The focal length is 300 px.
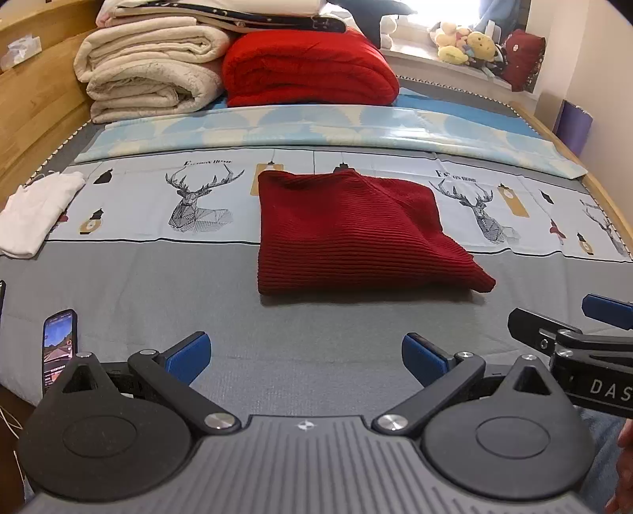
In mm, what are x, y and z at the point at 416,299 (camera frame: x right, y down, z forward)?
(162, 55, 421)

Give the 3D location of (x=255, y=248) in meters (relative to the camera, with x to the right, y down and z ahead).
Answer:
(-0.089, -0.024, 0.475)

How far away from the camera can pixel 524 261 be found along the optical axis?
0.479 meters

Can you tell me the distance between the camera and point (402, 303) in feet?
1.361

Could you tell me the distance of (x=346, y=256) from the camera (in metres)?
0.398

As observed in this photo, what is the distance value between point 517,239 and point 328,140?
0.518 m

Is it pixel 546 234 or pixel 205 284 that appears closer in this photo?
pixel 205 284

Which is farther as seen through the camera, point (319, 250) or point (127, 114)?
point (127, 114)

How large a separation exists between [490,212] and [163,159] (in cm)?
80.9

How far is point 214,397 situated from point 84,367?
28.3cm

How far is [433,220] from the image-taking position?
466 mm

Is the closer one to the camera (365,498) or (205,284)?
(365,498)

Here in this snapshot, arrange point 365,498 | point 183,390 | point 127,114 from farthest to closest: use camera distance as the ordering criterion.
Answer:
point 127,114, point 183,390, point 365,498

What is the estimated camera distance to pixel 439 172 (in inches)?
25.82

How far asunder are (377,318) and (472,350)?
0.509 feet

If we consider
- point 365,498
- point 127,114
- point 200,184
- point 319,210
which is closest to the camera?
point 365,498

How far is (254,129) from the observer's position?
0.744 metres

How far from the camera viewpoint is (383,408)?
321 millimetres

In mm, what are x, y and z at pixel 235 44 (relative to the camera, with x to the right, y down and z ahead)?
(-242, -713, 739)

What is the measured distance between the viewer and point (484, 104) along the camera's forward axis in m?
1.092

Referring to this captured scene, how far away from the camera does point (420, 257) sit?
0.394 m

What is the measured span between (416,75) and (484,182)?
0.886 meters

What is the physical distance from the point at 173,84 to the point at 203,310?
31.70 inches
